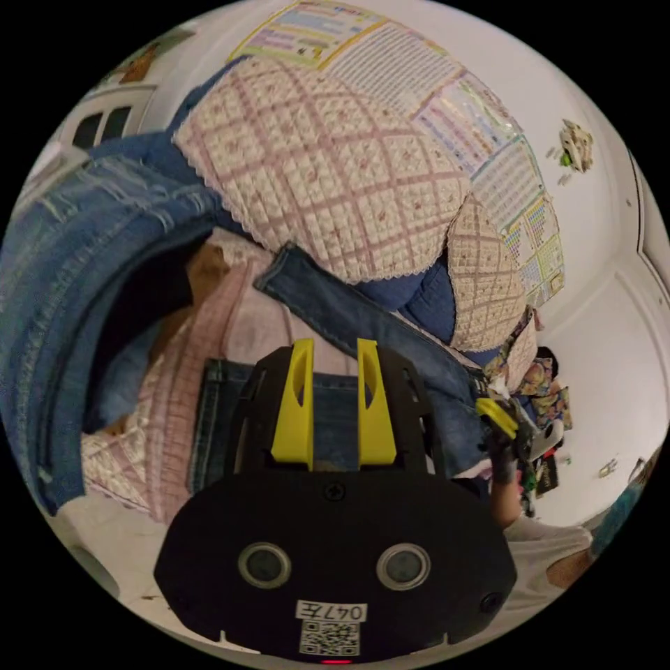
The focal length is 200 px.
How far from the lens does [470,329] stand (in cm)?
170.4

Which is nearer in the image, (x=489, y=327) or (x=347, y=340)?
(x=347, y=340)

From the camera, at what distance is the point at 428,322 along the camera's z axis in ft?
5.368

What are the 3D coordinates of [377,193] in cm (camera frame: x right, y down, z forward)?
(21.7, -81.6, 89.3)

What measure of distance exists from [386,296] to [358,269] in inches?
13.59

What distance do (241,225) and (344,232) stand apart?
55.0 cm

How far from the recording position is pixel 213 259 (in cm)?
68.5

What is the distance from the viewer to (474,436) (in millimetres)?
1251

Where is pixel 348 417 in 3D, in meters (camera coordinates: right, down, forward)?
(0.039, 0.299, 0.740)

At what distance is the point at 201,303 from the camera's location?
2.026 feet

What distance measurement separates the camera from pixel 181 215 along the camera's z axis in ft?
0.860

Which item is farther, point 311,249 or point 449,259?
point 449,259

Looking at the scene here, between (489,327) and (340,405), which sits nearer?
(340,405)

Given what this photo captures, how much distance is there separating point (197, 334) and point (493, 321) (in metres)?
2.521

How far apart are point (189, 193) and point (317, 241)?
0.763 metres

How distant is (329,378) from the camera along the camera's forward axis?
78.7 cm

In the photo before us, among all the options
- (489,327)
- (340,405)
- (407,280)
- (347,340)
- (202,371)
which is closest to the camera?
(202,371)

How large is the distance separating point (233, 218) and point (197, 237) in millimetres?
522

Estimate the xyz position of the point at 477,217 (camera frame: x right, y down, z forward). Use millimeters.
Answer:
(1142, -1017, 1173)

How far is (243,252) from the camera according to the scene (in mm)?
880

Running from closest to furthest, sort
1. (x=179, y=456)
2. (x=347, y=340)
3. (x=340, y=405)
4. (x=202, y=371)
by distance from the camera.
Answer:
1. (x=179, y=456)
2. (x=202, y=371)
3. (x=340, y=405)
4. (x=347, y=340)

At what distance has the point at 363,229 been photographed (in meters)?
0.985

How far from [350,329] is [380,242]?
544 mm
